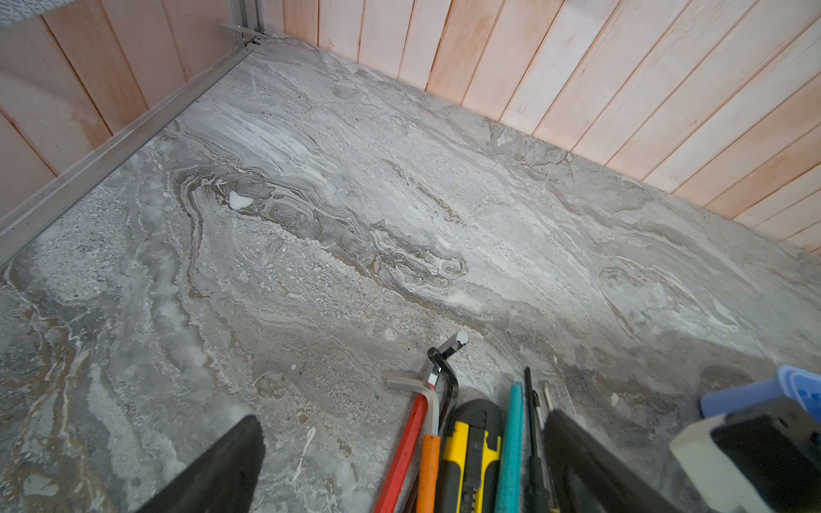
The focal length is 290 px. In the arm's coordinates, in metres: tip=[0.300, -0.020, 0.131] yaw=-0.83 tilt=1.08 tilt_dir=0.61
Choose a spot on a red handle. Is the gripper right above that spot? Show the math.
Red handle: at (403, 455)
Going straight down, the gripper lands at: (354, 454)
Gap right in the image ≈ 0.032 m
Gap up in the image ≈ -0.001 m
Image right, in the arm's axes = (cos(yaw), sin(yaw)) = (cos(-0.83), sin(-0.83)) = (0.675, -0.738)
Image up, in the arm's axes = (-sin(yaw), cos(yaw)) = (0.738, 0.675)
Move = gap right × image right + gap up × image up = 0.032 × (0.675, -0.738) + (-0.001) × (0.738, 0.675) = (0.021, -0.024) m
Target = tip + move = (0.300, -0.020) + (0.021, -0.024) = (0.321, -0.044) m
Length of the move = √(0.021² + (-0.024)²) = 0.032 m
Lined up (within 0.02 m)? 0.032 ≥ 0.02, so no
